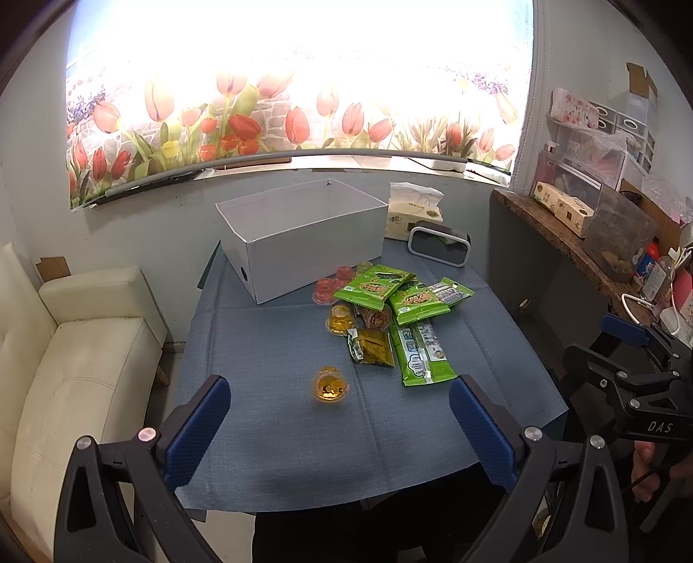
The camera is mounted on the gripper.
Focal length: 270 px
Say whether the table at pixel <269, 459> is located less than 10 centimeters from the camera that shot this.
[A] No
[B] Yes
A

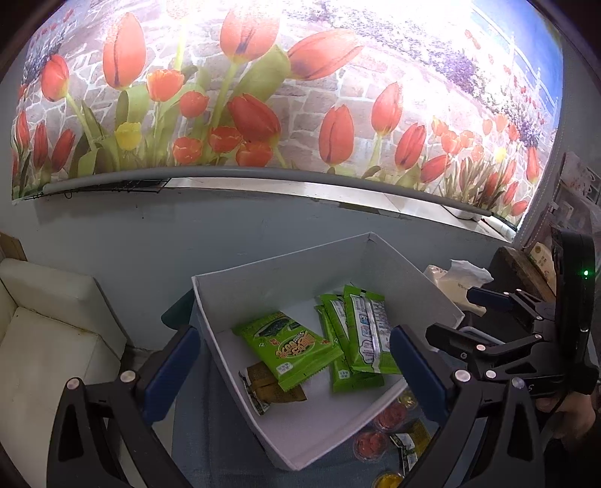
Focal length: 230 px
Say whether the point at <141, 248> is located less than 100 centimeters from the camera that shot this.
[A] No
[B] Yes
B

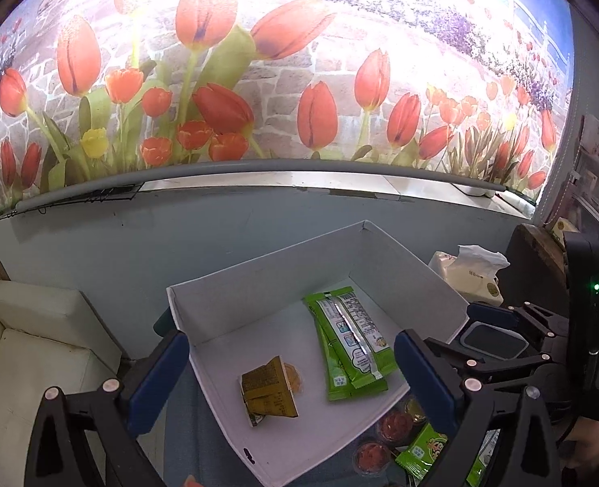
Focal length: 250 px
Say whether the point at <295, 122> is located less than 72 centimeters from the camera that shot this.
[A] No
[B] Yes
B

